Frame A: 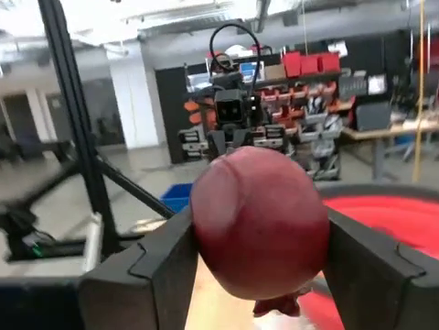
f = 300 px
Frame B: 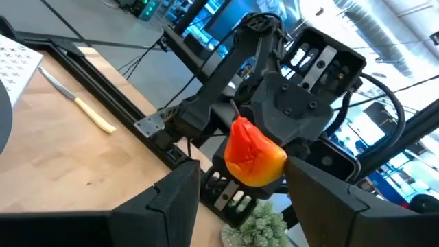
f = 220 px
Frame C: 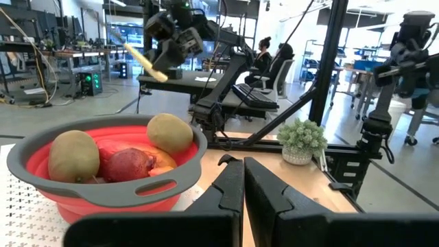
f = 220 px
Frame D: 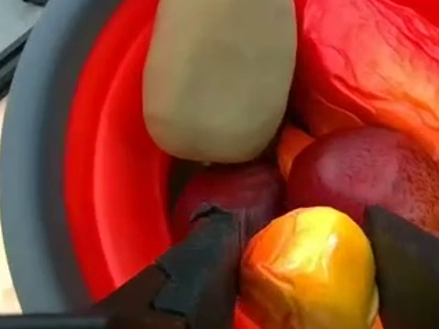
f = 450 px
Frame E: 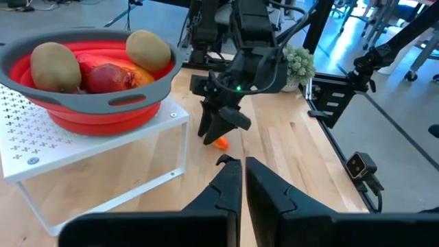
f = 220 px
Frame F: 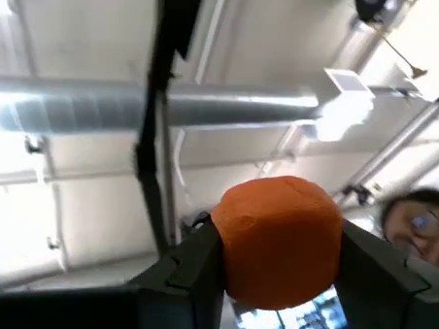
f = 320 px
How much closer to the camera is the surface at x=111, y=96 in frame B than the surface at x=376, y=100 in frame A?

4.8 ft

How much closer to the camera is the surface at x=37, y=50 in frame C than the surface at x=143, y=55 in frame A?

5.4 ft

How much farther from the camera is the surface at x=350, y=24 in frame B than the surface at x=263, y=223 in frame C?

12.7 ft

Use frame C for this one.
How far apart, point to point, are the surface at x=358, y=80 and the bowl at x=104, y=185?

About 18.7 ft

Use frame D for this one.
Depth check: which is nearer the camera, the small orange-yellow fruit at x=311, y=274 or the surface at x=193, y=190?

The small orange-yellow fruit at x=311, y=274

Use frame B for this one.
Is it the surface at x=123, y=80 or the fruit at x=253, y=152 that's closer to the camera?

The fruit at x=253, y=152

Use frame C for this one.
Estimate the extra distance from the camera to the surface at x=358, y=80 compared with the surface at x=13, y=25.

About 5.2 ft

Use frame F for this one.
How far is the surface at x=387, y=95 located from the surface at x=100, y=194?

About 10.6 ft

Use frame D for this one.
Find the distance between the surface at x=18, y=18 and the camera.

About 4.7 ft

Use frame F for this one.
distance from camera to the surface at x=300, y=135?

About 11.4 ft

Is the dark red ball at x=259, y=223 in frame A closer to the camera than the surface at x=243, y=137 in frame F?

Yes

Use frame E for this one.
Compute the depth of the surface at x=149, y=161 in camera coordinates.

About 1.4 ft

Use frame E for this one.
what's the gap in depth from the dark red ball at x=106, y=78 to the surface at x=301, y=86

About 1.7 ft

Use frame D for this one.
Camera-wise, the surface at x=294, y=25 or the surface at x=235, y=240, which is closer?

The surface at x=235, y=240

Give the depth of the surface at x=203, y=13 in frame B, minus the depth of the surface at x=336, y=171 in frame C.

0.7 ft

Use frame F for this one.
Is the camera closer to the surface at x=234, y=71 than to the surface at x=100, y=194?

Yes

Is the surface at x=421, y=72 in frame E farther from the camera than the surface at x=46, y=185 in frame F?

Yes

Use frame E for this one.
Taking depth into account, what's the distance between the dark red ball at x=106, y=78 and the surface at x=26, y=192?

About 0.5 ft

